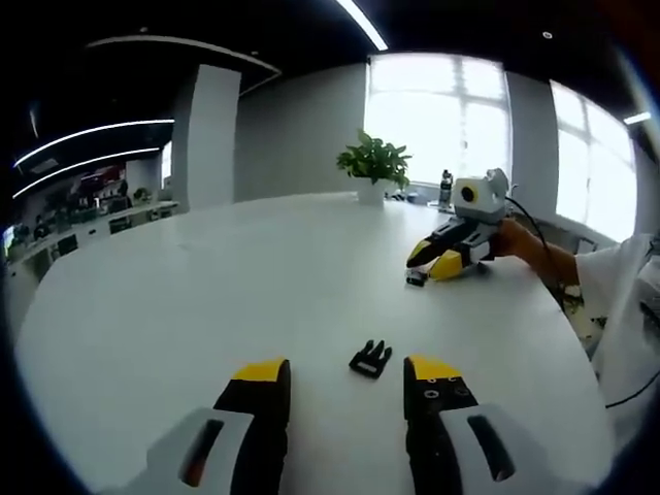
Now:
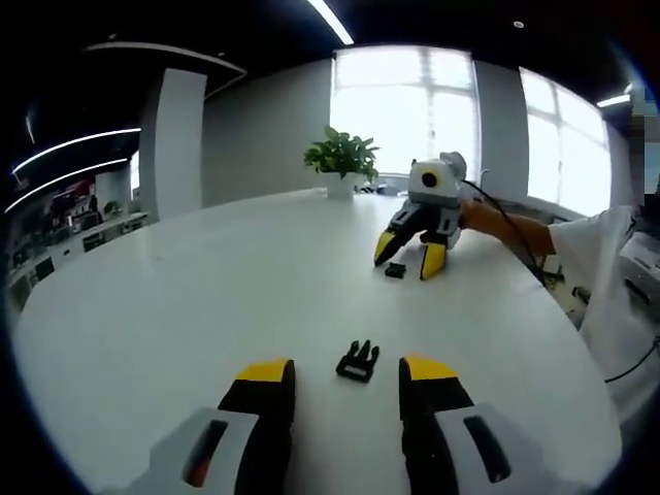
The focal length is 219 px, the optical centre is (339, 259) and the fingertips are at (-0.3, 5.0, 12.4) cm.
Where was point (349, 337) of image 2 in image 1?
[366, 336]
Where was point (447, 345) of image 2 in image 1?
[460, 352]
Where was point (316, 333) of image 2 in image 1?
[334, 331]
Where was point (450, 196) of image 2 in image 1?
[486, 211]
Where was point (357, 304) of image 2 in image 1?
[378, 307]
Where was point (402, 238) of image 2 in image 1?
[439, 248]
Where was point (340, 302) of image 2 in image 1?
[362, 304]
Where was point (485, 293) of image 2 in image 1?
[504, 307]
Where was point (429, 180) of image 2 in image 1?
[468, 195]
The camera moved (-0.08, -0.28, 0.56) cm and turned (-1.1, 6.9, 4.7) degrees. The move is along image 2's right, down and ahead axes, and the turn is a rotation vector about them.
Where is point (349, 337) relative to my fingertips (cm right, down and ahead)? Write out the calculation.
Match in image 1: (366, 336)
Lens distortion: small
Corrected for the turn = (366, 336) rotated by (1.1, -6.9, -4.7) degrees = (345, 329)
Disparity in y = 329 - 337 = -8 px, too small to triangulate
Estimated depth ≈ 15.0 cm
Right of the camera ≈ 0.7 cm
Down from the camera ≈ 5.6 cm
Offset = (right, down, depth) - fingertips = (0.7, 5.6, 15.0) - (-0.3, 5.0, 12.4) = (1.0, 0.6, 2.6) cm
Between the fingers? no
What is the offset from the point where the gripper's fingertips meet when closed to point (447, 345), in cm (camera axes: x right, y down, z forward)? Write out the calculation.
Match in image 1: (460, 352)
Lens distortion: too large to triangulate
Estimated depth ≈ 13.6 cm
Right of the camera ≈ 7.8 cm
Down from the camera ≈ 6.3 cm
Offset = (right, down, depth) - fingertips = (7.8, 6.3, 13.6) - (-0.3, 5.0, 12.4) = (8.1, 1.3, 1.2) cm
Between the fingers? no
